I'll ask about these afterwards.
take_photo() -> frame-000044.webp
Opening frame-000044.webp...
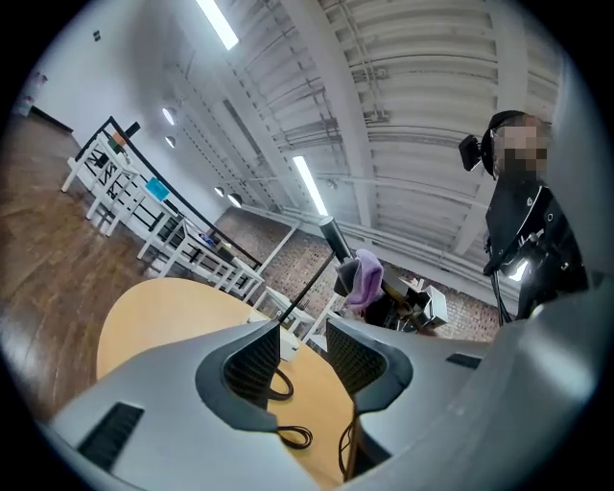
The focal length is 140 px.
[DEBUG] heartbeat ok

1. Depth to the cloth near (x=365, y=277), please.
0.23m.
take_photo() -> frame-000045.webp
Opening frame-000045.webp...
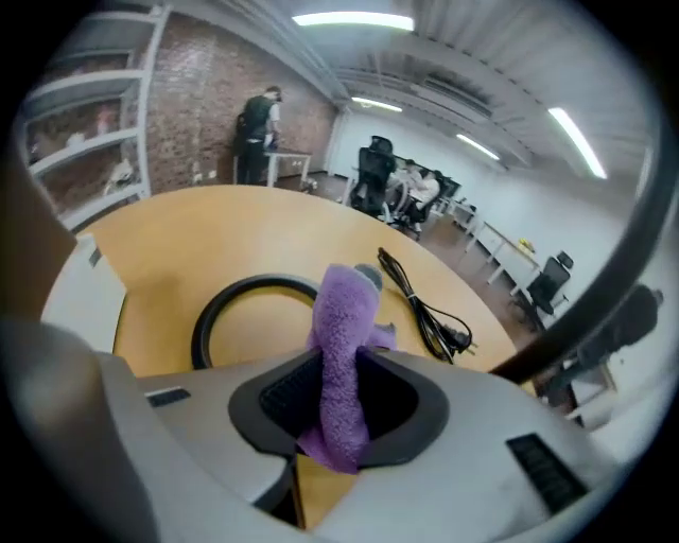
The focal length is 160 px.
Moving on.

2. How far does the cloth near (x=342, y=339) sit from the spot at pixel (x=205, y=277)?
0.19m.
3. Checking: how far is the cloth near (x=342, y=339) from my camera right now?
0.08m.
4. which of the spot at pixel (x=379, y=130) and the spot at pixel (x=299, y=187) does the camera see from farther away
The spot at pixel (x=379, y=130).
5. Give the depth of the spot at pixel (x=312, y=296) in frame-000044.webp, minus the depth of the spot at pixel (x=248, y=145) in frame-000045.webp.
1.20m.
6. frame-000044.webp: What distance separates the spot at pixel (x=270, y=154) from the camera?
2.59m.
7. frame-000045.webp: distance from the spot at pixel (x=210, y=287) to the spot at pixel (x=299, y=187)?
3.36m.
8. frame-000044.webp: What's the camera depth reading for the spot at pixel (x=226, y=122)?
2.23m.
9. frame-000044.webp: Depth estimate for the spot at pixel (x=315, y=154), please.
2.30m.
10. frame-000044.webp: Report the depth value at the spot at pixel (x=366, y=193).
1.94m.
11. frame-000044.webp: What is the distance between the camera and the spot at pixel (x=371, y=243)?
2.80m.
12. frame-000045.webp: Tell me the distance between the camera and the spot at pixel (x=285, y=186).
2.87m.
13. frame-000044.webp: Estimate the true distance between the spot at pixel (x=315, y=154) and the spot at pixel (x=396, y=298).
2.65m.
